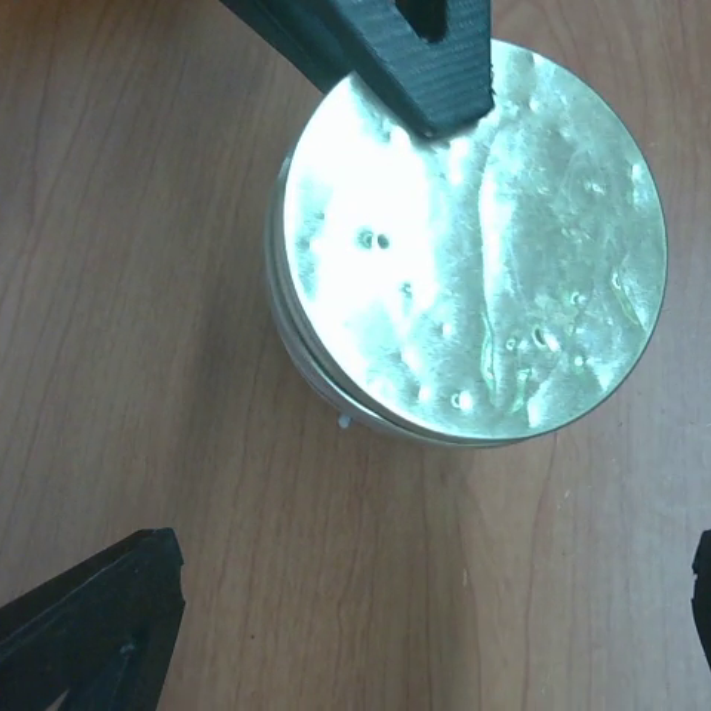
Q1. How far must you still advance to be level with the round gold-coloured metal lid near (474, 277)?
A1. 35 mm

Q2. what sideways move puts the gripper in line with the round gold-coloured metal lid near (474, 277)?
A2. right 7 mm

Q3. vertical gripper-frame offset to the round gold-coloured metal lid near (474, 277)?
A3. up 39 mm

